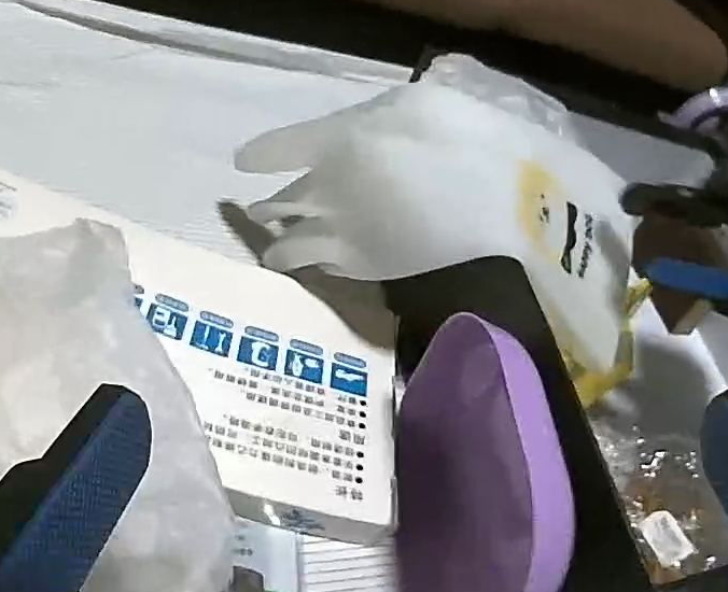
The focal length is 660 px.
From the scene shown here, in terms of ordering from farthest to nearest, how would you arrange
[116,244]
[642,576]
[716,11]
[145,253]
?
[716,11] → [145,253] → [116,244] → [642,576]

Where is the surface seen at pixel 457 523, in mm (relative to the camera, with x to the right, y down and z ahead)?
(34, 88, 243)

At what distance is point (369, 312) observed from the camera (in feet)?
1.154

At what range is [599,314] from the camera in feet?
1.051

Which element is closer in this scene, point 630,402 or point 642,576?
point 642,576

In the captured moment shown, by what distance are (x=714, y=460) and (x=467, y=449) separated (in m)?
0.142

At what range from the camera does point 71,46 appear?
1.414 ft

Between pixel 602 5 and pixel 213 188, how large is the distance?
102.3 cm

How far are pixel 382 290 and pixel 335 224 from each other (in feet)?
0.208

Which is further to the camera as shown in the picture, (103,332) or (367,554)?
(367,554)

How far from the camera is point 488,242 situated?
0.285 m

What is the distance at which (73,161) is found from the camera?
1.214ft

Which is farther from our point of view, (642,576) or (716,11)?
(716,11)

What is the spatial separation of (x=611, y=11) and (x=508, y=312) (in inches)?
43.20

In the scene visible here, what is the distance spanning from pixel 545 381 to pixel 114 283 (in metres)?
0.166

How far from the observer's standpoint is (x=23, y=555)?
78 millimetres

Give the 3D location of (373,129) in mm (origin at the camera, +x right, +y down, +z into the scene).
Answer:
(4, -79, 310)

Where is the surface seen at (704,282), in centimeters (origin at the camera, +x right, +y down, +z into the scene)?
(18.4, -0.3, 32.8)

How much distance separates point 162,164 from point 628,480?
326mm

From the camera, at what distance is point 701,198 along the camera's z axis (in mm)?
278

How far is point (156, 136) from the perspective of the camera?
41.2cm

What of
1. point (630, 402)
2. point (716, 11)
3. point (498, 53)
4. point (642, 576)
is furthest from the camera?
point (716, 11)

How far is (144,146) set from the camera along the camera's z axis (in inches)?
15.80
